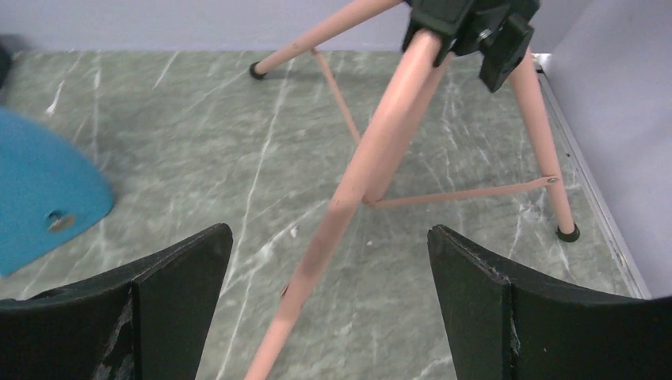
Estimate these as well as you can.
[request] Which is nearer to the camera, would you say: pixel (612,159) or pixel (271,303)?
[reply] pixel (271,303)
[request] Would you say pixel (117,252) lies more than 7.5 in from where the camera is? Return a boolean.
[reply] true
[request] Can you tell how far pixel (136,169) is from the camera in inches? A rough figure will do.
[reply] ~14 in
[request] Could you estimate how far pixel (121,52) is from the camera in inches? A rough figure will do.
[reply] ~17 in
